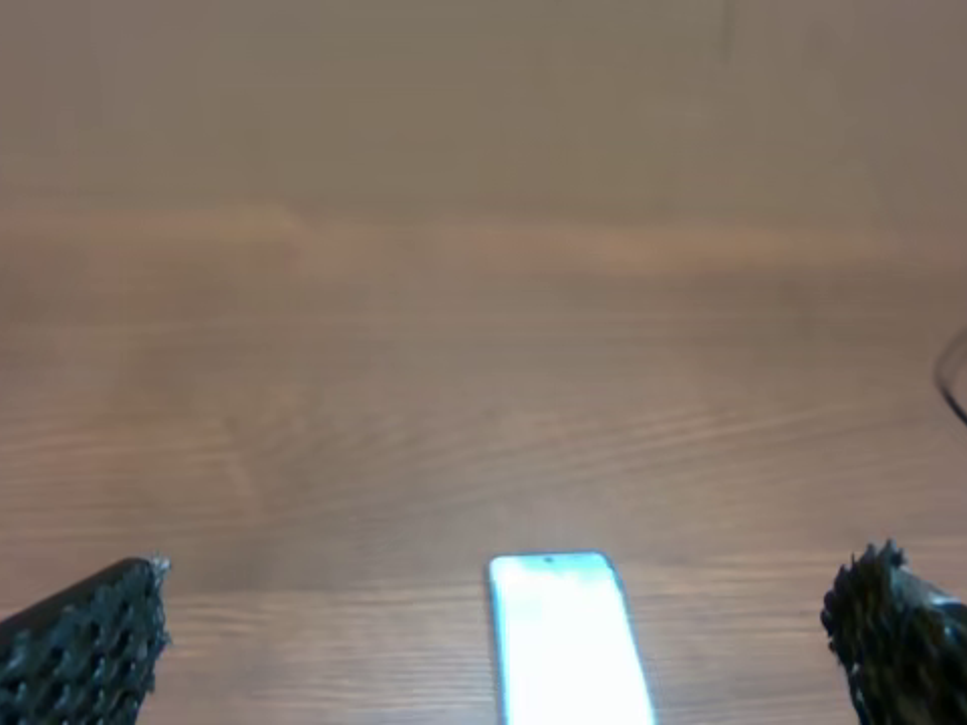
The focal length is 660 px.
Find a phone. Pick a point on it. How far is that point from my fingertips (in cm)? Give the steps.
Where the fingertips would meet: pixel (473, 595), depth ≈ 9.5 cm
Phone: pixel (573, 681), depth ≈ 35.3 cm
Forward = object depth − fingertip depth = 35.3 − 9.5 = 25.8 cm
Right of the fingertips ≈ 5.2 cm
Down from the fingertips ≈ 13.8 cm
Total distance = √(forward² + right² + down²) = √(25.8² + 5.2² + 13.8²) = 29.7 cm
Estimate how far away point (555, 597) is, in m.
0.385
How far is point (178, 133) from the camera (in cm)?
55.2
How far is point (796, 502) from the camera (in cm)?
45.2
